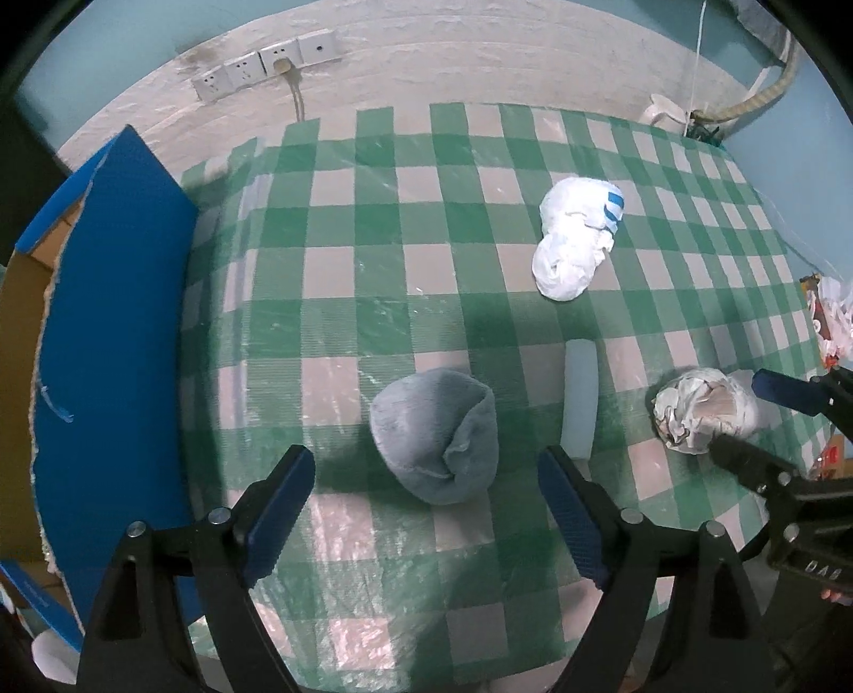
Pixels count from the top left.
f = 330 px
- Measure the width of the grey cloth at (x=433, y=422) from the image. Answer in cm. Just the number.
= 4.8
